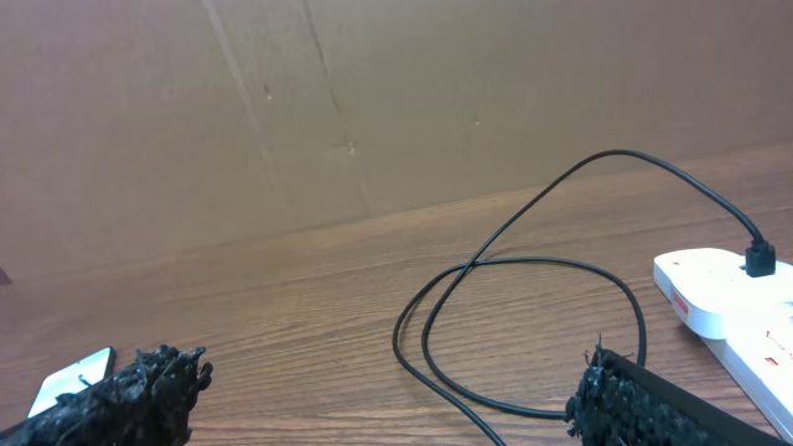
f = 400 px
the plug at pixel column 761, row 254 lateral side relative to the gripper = right
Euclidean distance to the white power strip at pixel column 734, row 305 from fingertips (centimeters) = 27.4
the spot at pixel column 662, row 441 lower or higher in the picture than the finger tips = lower
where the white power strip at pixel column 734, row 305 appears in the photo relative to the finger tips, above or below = above
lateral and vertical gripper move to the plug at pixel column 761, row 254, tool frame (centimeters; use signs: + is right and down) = 23.5, 5.4
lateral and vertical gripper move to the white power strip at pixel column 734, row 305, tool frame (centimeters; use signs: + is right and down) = 21.9, 8.5
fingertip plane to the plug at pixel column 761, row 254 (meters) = 0.153
